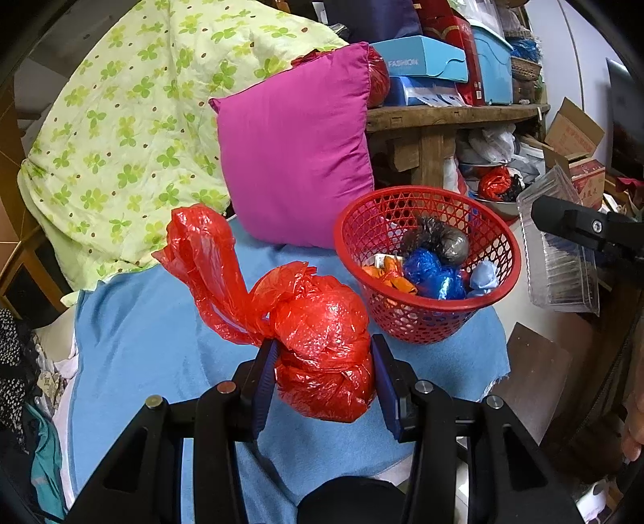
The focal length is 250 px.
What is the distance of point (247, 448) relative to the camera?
0.784ft

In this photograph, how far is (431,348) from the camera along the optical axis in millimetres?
307

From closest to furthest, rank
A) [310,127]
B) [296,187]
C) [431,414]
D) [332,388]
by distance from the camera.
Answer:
1. [431,414]
2. [332,388]
3. [310,127]
4. [296,187]

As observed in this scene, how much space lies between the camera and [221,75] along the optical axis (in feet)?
1.644

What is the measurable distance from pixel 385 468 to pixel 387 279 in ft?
0.826

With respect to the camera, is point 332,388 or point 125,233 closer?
point 332,388

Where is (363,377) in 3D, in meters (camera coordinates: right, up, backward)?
(0.017, -0.041, -0.094)

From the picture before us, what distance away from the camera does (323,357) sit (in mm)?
95

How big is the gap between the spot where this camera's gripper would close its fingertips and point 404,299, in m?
0.111

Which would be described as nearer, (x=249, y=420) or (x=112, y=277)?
(x=249, y=420)

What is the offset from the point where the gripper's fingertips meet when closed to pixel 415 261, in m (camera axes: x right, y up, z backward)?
(0.110, 0.052, -0.146)

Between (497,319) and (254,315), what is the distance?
1.307 feet

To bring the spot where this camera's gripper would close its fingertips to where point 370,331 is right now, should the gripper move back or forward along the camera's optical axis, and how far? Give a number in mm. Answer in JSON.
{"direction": "forward", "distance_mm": 211}

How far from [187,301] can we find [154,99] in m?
0.877

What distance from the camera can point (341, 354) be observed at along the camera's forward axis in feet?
0.317

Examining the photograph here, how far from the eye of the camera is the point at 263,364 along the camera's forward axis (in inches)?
3.42

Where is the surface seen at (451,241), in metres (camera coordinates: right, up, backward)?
(0.161, 0.044, -0.275)

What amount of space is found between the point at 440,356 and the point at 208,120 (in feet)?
2.917

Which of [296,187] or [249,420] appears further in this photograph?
[296,187]

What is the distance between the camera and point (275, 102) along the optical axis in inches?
12.98

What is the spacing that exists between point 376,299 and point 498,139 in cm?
105.0

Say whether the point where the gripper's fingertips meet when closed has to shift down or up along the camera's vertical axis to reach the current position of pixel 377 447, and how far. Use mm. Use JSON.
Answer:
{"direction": "down", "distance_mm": 173}

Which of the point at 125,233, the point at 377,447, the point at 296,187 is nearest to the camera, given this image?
the point at 377,447

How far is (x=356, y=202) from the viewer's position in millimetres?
334

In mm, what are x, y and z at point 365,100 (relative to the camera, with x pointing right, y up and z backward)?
(64, 256, -290)

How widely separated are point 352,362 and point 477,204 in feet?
1.086

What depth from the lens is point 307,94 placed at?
29.7cm
